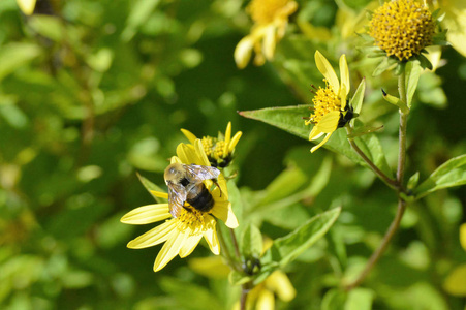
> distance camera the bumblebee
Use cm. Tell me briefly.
About 18.3 centimetres.
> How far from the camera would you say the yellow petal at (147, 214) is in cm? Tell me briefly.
18.4 centimetres or so.
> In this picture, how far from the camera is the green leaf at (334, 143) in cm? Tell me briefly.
Approximately 18.2 centimetres.
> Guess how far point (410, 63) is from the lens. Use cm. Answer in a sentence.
I'd estimate 17.9 centimetres.
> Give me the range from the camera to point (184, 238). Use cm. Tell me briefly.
18.4 centimetres or so.
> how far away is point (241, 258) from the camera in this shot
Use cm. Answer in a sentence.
That's 19.3 centimetres.
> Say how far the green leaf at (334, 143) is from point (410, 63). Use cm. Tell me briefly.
roughly 2.6 centimetres
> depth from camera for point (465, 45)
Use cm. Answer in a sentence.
It's roughly 19.6 centimetres from the lens.
